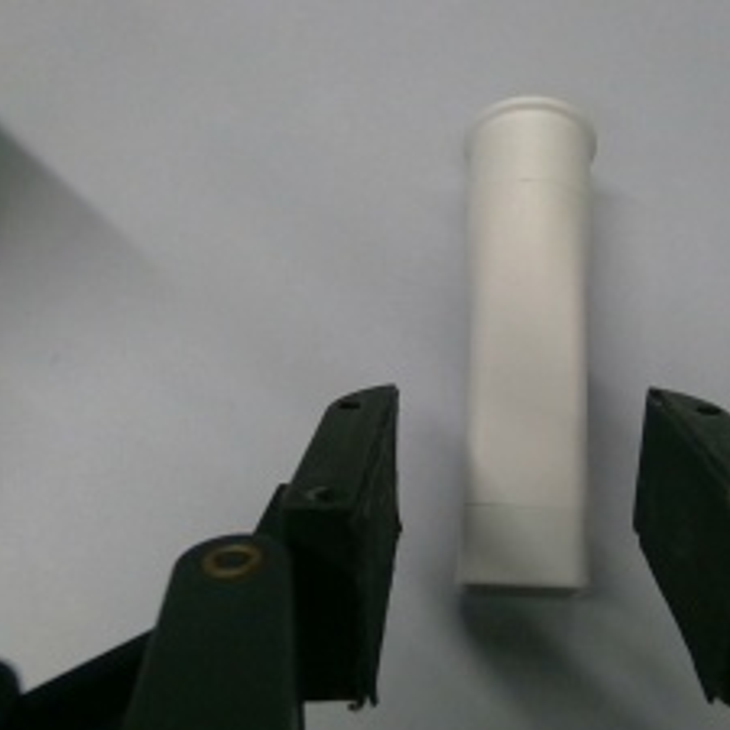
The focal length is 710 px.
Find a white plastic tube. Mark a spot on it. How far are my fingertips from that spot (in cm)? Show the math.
Where the fingertips would meet: at (505, 430), depth: about 11.2 cm
White plastic tube: at (530, 134), depth: about 13.0 cm
Forward = object depth - fingertip depth = 13.0 - 11.2 = 1.8 cm
Right of the fingertips: about 0.6 cm
Down from the fingertips: about -5.4 cm
Distance = sqrt(forward^2 + right^2 + down^2) = sqrt(1.8^2 + 0.6^2 + (-5.4)^2) = 5.7 cm
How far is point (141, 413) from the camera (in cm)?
13.8
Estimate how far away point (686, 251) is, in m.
0.148
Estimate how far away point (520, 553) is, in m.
0.106
